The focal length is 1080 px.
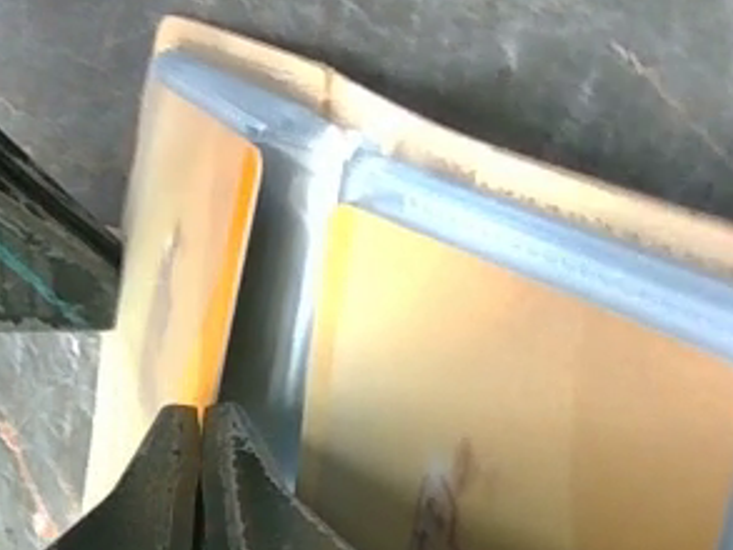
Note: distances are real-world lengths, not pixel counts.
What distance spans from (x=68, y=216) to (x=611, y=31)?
10.3 centimetres

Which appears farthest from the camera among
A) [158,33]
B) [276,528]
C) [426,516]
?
[158,33]

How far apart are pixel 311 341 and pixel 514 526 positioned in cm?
4.0

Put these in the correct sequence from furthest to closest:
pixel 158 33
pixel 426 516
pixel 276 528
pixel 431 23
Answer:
pixel 158 33 → pixel 431 23 → pixel 426 516 → pixel 276 528

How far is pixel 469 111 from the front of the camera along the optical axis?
0.14 meters

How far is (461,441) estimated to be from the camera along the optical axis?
4.71 inches

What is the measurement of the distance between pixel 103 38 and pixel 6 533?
4.83 inches

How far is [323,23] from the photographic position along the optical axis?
0.16m

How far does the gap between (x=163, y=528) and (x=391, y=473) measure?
0.04m

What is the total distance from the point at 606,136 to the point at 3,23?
0.546 ft

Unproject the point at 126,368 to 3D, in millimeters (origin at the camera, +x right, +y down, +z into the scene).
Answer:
(-43, 17, 187)

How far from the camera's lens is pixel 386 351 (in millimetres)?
129

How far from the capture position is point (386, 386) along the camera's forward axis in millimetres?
129

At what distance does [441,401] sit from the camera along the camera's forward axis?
122mm

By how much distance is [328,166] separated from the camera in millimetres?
142

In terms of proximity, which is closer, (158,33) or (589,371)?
(589,371)

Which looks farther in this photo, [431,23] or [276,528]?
[431,23]

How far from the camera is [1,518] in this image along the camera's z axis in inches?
10.03

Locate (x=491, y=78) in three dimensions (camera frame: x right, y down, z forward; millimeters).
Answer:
(15, -24, 138)

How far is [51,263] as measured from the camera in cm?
18.4

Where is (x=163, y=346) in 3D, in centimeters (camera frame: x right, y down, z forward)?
(-3.3, 1.1, 17.0)
